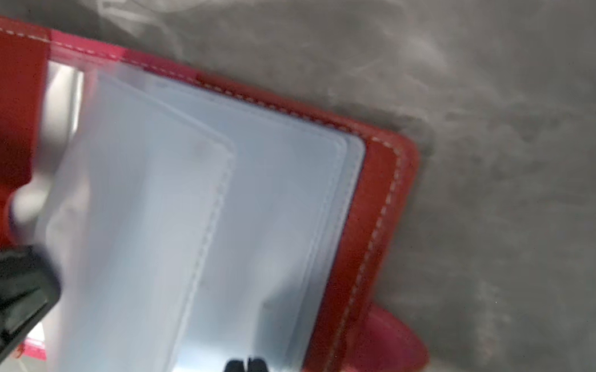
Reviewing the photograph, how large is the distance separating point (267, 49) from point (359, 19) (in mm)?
23

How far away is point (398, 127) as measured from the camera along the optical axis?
9.8 centimetres

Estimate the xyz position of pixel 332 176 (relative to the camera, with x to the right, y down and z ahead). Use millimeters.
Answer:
(8, -3, 99)

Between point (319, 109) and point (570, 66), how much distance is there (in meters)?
0.051

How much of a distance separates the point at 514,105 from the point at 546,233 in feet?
0.092

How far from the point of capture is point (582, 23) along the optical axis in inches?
3.45

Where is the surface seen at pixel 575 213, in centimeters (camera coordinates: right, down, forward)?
(5.9, 0.5, 9.7)

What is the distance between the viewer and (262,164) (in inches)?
3.95

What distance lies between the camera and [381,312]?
0.106 metres

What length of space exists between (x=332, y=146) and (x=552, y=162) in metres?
0.046

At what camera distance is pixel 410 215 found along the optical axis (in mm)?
102

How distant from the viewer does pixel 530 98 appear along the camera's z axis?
3.64 inches

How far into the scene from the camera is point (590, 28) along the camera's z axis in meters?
0.088

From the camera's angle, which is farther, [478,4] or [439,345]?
[439,345]

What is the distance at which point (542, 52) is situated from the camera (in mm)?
90

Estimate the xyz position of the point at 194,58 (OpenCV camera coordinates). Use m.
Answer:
(-0.029, -0.033, 0.101)

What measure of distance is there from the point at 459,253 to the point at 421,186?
18 millimetres

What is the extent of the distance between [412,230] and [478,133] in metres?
0.026

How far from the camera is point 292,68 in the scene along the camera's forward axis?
98 mm
